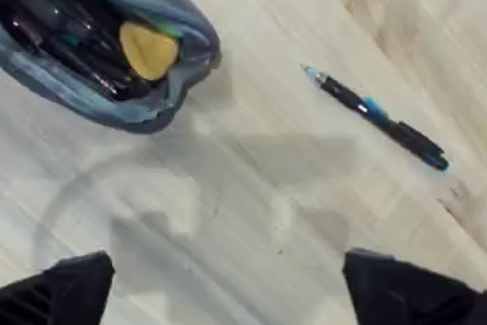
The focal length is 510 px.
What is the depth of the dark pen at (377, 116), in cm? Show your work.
Actual span ≈ 14.4 cm
Endpoints: (304, 66), (448, 164)
Apparent span = √((448 - 304)² + (164 - 66)²) = 174 px
Depth = focal length · actual span / apparent span = 510 · 14.4 / 174 = 42.2 cm
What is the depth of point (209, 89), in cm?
39.3
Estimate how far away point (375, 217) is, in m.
0.43
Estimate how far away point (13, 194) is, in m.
0.39
